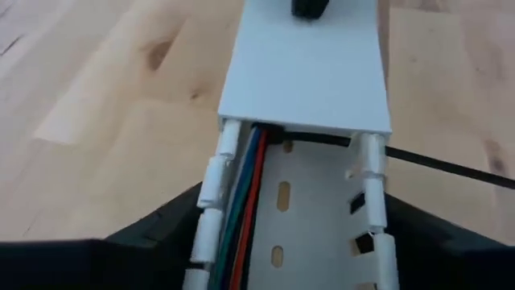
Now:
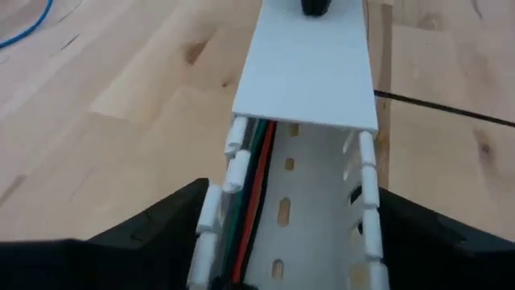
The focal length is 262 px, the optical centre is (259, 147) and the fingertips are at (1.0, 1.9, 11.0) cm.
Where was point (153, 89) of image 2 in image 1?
[110, 103]
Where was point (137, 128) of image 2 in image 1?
[93, 154]
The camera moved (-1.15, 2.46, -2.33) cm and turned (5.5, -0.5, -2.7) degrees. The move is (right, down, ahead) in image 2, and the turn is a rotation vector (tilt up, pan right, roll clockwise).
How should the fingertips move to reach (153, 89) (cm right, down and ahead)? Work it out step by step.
Match in image 1: (110, 103)
Lens distortion: small
Without the rotation = (110, 103) rotated by (-5.5, 0.5, 2.7) degrees = (116, 122)
Shift in x = 116 − 153 = -37 px
Pixels from centre = 116 − 259 = -143 px
Depth = (focal length × move right − pixels from centre × move ahead) ÷ shift = (262 × (-1.15) − (-143) × (-2.33)) ÷ (-37) = (-301.3 − 333.19) ÷ (-37) = -634.49 ÷ (-37) = 17.1 cm
Right of the camera = (x − centre x) × depth ÷ focal length = (153 − 259) × 17.1 ÷ 262 = -6.9 cm
Down from the camera = (y − centre y) × depth ÷ focal length = (89 − 147) × 17.1 ÷ 262 = -3.8 cm
From the fingertips = (right, down, depth) − fingertips = (-6.9, -3.8, 17.1) − (1.0, 1.9, 11.0) = (-7.9, -5.7, 6.1) cm
If I closed now, would that point be between the fingertips? no
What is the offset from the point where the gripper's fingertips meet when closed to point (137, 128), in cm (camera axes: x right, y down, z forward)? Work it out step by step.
Match in image 1: (93, 154)
Lens distortion: small
Without the rotation = (93, 154) rotated by (-5.5, 0.5, 2.7) degrees = (95, 171)
Shift in y = 171 − 128 = 43 px
Pixels from centre = 171 − 147 = 24 px
Depth = (focal length × move down − pixels from centre × move ahead) ÷ shift = (262 × 2.46 − 24 × (-2.33)) ÷ 43 = (644.52 − (-55.92)) ÷ 43 = 700.44 ÷ 43 = 16.3 cm
Right of the camera = (x − centre x) × depth ÷ focal length = (137 − 259) × 16.3 ÷ 262 = -7.6 cm
Down from the camera = (y − centre y) × depth ÷ focal length = (128 − 147) × 16.3 ÷ 262 = -1.2 cm
From the fingertips = (right, down, depth) − fingertips = (-7.6, -1.2, 16.3) − (1.0, 1.9, 11.0) = (-8.6, -3.1, 5.3) cm
If I closed now, would that point be between the fingertips? no
